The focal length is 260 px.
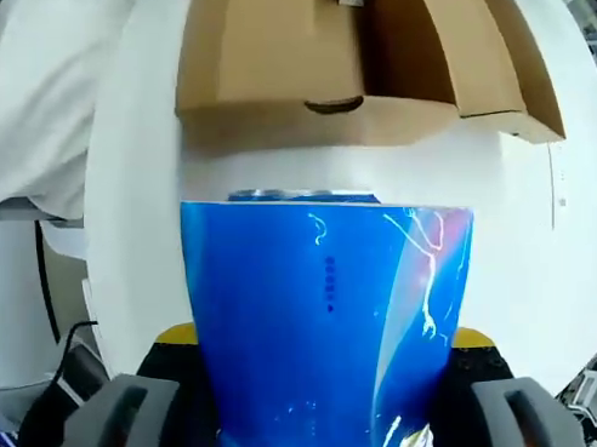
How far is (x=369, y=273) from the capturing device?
0.07 metres

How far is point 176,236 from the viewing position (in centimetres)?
19.6

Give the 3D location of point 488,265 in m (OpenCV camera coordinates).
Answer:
(0.203, 0.049, 0.218)

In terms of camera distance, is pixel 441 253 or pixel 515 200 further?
pixel 515 200

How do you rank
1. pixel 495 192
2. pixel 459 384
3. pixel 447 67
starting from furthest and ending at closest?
pixel 495 192 > pixel 447 67 > pixel 459 384

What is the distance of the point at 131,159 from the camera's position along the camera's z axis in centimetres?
19.0

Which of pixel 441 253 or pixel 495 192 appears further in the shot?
pixel 495 192

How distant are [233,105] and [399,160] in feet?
0.51

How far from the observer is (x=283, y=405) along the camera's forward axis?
64 millimetres

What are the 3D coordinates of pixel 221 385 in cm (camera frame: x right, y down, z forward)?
(-2.4, 5.0, 6.5)

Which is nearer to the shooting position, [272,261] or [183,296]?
[272,261]

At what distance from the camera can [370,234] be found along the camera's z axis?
0.218ft

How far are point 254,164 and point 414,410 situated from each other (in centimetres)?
18.9

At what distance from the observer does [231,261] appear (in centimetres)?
7.1

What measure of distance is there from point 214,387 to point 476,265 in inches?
10.20

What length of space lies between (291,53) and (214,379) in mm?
236

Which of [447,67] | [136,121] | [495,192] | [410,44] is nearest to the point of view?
[447,67]

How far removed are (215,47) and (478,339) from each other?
279mm

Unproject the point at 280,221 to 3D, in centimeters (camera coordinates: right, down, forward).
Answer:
(-0.5, -0.1, 7.0)

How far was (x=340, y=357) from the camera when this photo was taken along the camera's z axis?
0.208 ft

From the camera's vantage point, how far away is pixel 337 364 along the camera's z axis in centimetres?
6.3

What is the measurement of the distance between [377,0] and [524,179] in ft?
0.87

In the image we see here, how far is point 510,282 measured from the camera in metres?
0.22
